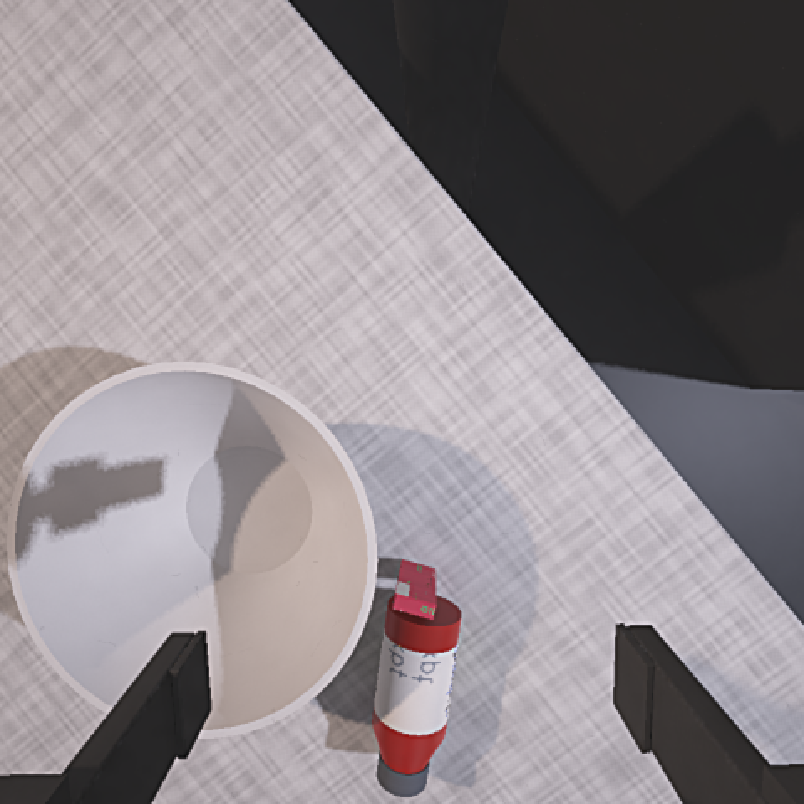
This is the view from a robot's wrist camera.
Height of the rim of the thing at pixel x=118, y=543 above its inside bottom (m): 0.079
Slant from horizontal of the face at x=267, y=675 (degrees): 64
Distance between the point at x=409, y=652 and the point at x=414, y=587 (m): 0.034
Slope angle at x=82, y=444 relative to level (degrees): 66
